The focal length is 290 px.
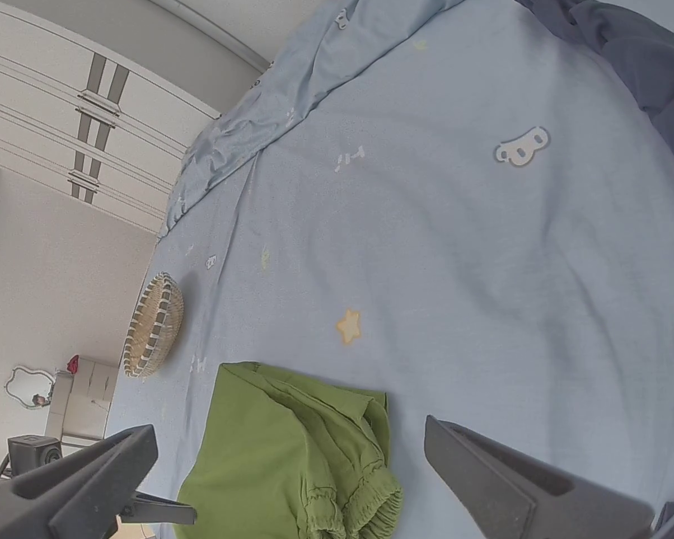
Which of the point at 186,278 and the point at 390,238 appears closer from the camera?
the point at 390,238

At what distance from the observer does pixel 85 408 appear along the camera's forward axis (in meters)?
2.216

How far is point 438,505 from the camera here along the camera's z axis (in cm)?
16.8

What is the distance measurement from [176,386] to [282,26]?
65.80 inches

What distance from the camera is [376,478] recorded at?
18.0 cm

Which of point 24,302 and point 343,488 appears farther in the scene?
point 24,302

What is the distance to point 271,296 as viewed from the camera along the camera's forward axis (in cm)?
40.5

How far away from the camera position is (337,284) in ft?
1.075

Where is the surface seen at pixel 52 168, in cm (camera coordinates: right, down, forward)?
(-197.7, -77.9, 139.9)

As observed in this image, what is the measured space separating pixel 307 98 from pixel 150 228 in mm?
2249

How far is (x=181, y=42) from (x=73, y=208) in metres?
1.801

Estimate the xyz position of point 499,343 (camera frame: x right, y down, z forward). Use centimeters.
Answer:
(11.8, 5.0, 19.5)

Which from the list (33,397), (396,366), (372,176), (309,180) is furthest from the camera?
(33,397)

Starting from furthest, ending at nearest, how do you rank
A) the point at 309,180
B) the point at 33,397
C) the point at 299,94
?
the point at 33,397
the point at 299,94
the point at 309,180

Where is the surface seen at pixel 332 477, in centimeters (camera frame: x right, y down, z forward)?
(0.2, 15.9, 19.3)

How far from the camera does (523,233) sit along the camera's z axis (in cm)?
21.3

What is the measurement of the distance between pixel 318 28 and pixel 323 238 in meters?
0.546

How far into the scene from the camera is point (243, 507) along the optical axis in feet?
0.789

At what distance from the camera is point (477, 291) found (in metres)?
0.222

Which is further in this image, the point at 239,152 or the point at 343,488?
the point at 239,152

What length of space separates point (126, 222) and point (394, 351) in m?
2.724

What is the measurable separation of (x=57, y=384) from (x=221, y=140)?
325.4cm

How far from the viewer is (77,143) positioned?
1237 millimetres
